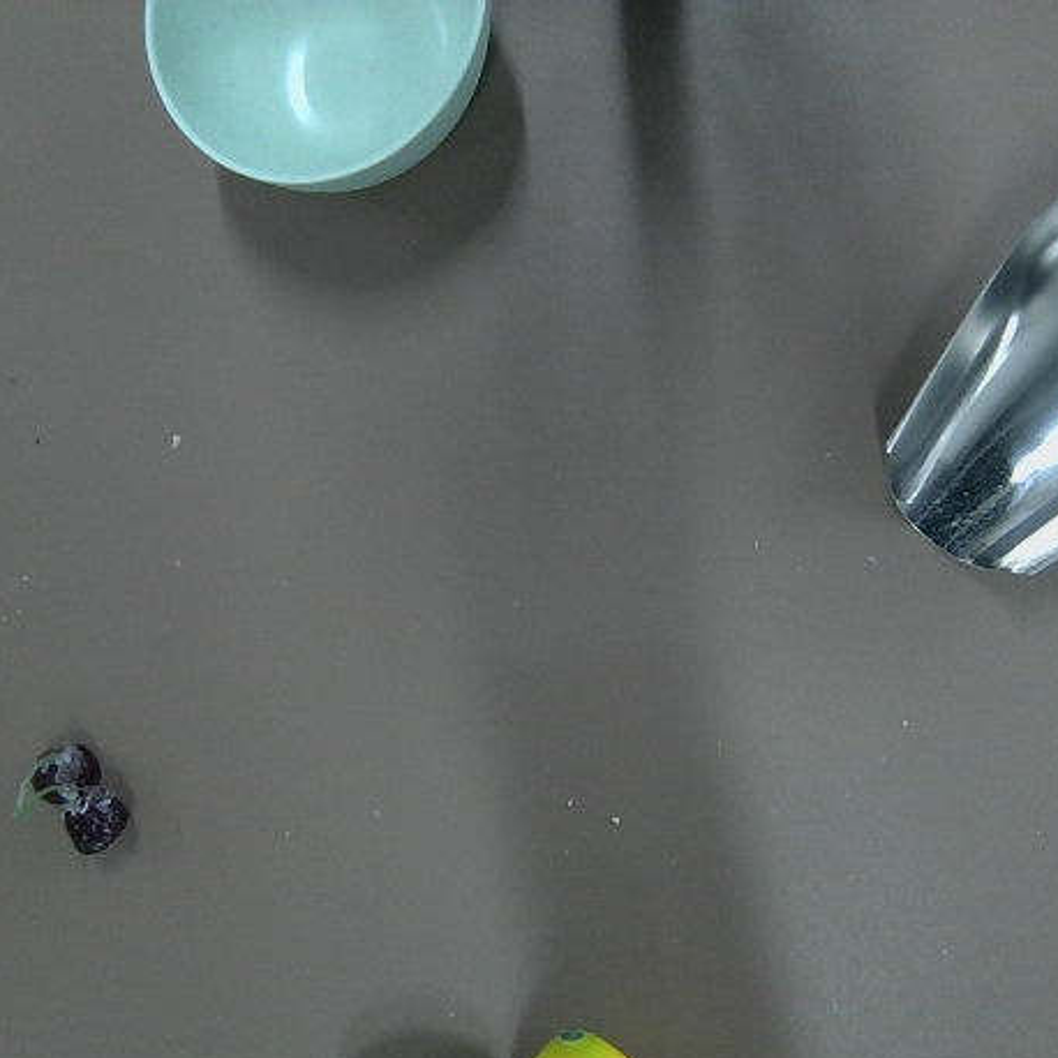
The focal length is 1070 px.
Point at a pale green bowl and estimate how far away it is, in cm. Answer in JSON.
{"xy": [303, 93], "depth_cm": 44.3}
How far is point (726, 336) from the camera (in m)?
0.416
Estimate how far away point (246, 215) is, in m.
0.456
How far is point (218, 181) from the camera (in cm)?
45.8
